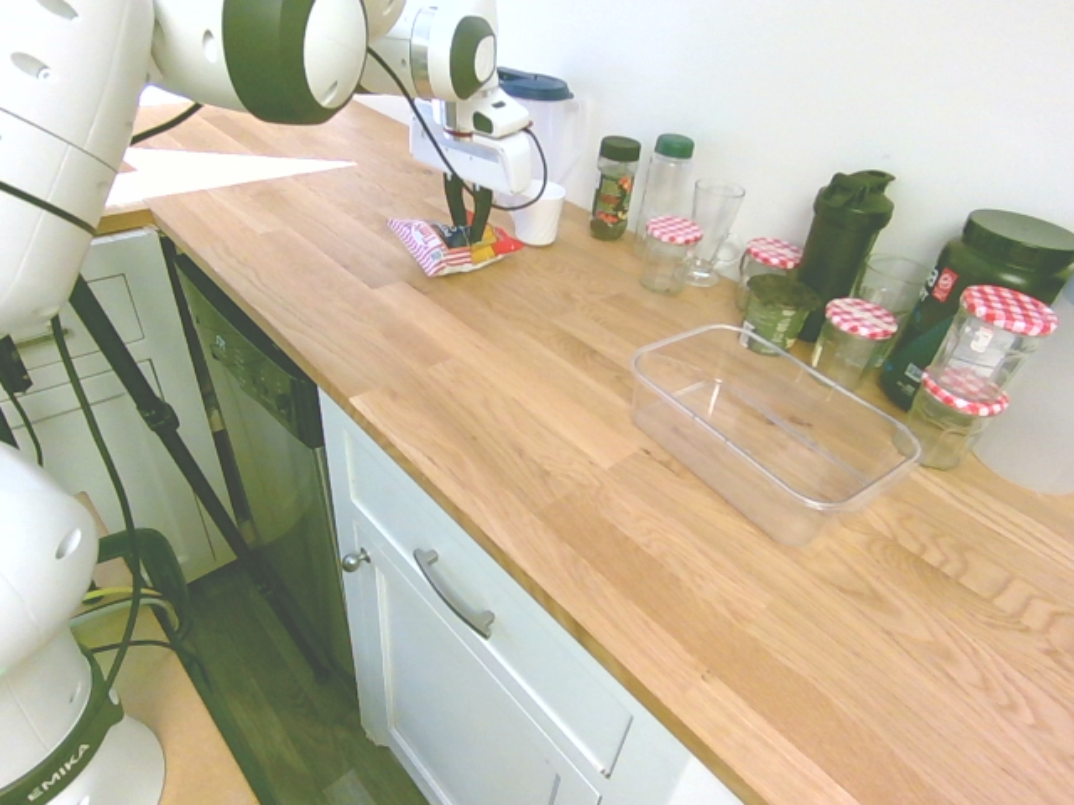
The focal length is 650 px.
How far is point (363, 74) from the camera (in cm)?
73.3
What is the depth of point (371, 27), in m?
0.526
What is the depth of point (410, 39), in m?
0.701
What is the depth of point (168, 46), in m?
0.360
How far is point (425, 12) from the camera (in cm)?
70.3
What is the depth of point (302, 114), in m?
0.388
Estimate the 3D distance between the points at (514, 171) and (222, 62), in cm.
52.0
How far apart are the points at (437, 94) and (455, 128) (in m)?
0.115
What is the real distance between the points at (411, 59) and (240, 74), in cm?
39.8
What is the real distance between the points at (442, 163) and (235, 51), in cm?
59.0
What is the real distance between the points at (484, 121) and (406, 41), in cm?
14.1
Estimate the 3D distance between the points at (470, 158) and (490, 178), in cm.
4.0
